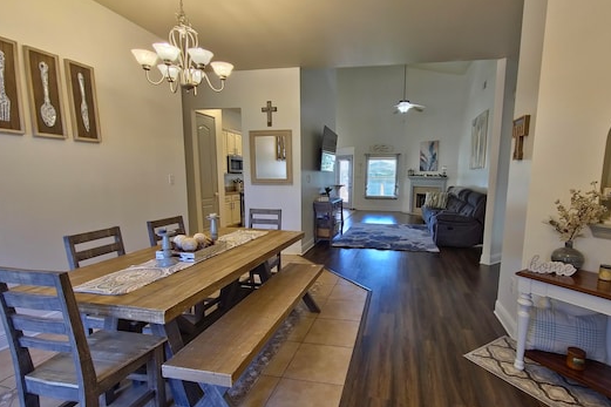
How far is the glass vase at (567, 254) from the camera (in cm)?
193.8
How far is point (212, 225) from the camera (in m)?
2.373
